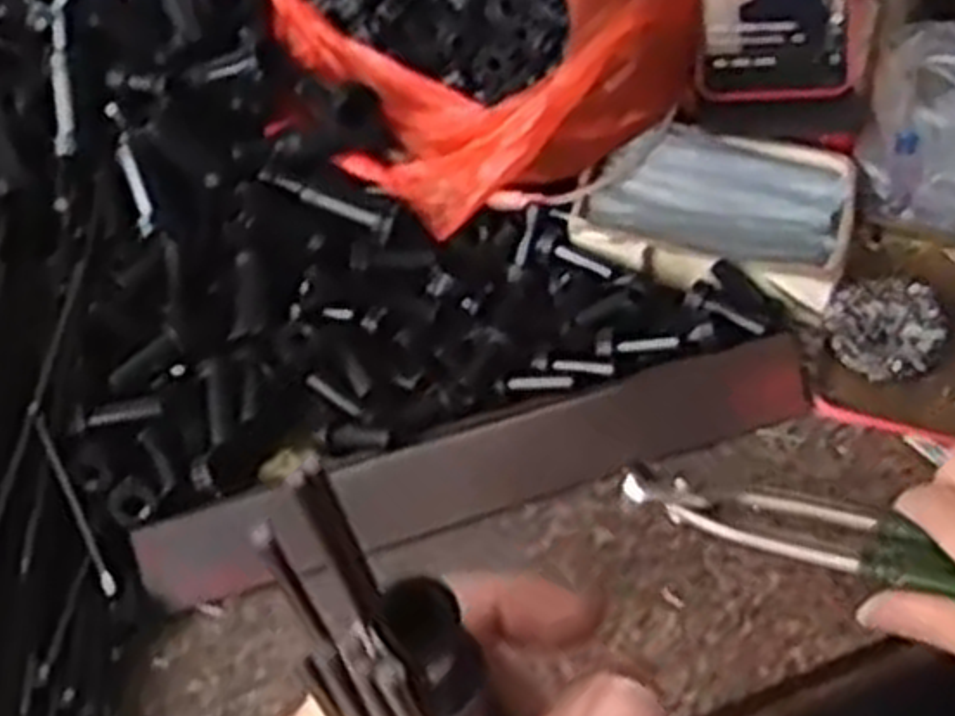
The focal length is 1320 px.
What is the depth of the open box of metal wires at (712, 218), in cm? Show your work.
Edge pixels: (574, 204), (846, 258)
Actual size ≈ 13.4 cm
Size in the image = √((846 − 574)² + (258 − 204)²) = 277 px
Distance from the camera = focal length × actual size / size in the image = 1320 × 13.4 / 277 = 63.9 cm
